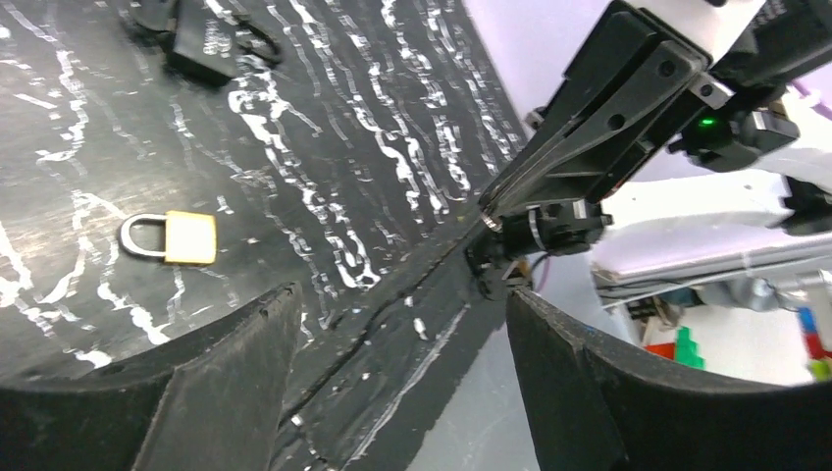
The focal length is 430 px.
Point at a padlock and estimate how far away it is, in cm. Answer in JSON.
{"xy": [188, 226], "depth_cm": 29.5}
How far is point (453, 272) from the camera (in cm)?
52.4
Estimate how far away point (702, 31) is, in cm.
20.4
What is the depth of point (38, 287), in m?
0.239
